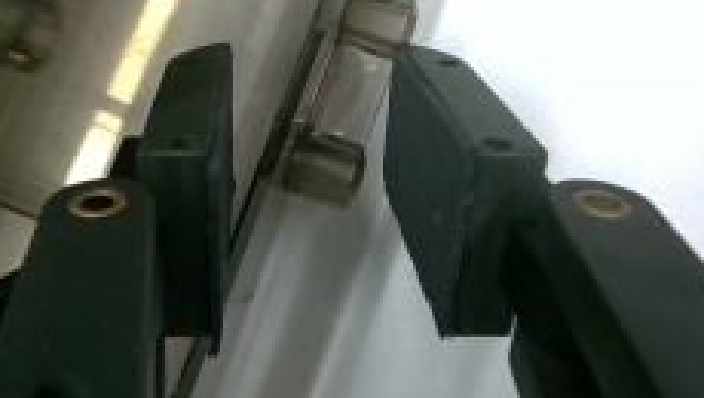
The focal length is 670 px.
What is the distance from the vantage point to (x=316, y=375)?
0.400 ft

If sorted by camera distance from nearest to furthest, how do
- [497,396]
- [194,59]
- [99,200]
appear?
1. [99,200]
2. [194,59]
3. [497,396]

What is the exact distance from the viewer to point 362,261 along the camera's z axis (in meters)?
0.123

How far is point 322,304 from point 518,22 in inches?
2.49

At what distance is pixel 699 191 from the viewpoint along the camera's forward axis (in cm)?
12.2

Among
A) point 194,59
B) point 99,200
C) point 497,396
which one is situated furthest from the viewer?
point 497,396

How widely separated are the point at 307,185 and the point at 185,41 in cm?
4.3

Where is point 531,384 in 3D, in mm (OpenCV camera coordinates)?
(18, 19, 75)

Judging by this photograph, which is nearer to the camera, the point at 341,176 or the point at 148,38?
the point at 341,176

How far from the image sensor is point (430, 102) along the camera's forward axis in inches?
3.42

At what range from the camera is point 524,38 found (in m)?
0.125

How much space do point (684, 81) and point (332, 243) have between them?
0.225 feet

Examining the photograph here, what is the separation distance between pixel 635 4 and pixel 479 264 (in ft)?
0.236

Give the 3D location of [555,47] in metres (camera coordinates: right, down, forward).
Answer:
(0.037, -0.028, 0.125)

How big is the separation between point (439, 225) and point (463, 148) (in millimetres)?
12

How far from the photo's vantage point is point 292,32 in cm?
11.9

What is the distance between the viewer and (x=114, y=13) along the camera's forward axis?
4.95 inches

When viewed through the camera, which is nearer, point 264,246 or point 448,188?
point 448,188

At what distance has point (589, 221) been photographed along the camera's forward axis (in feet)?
0.233

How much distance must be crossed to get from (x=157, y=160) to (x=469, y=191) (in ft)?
0.117

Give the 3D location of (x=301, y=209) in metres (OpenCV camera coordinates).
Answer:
(-0.010, 0.002, 0.124)

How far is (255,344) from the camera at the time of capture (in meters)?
0.123
